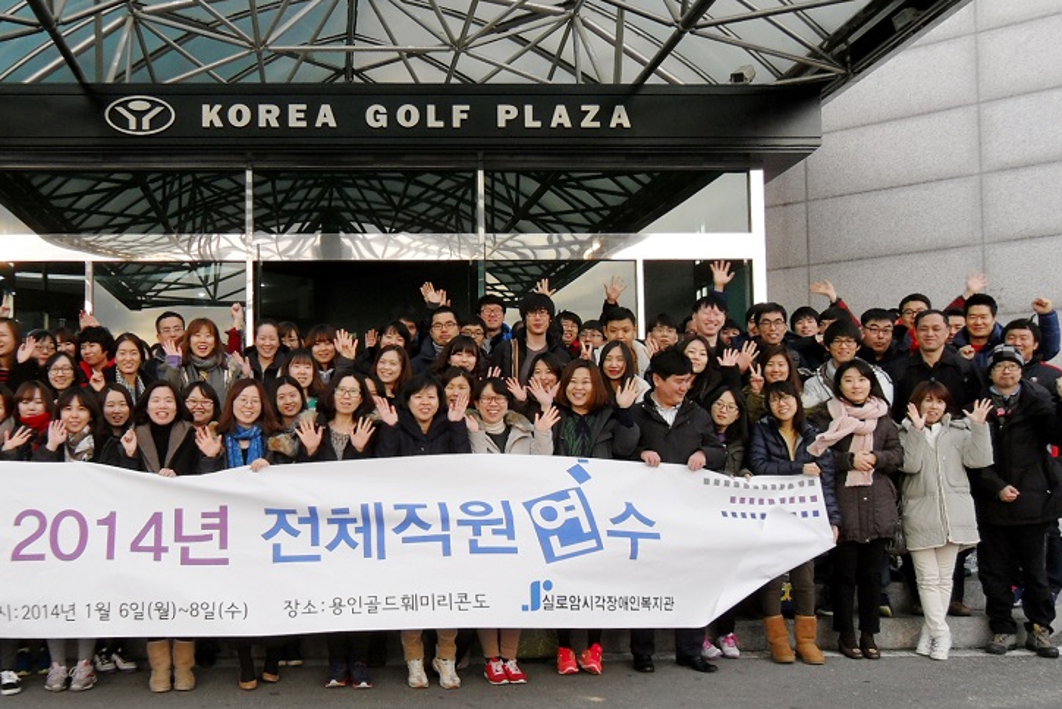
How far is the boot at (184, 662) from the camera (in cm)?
614.0
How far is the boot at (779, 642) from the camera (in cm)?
683.0
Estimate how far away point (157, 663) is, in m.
6.08
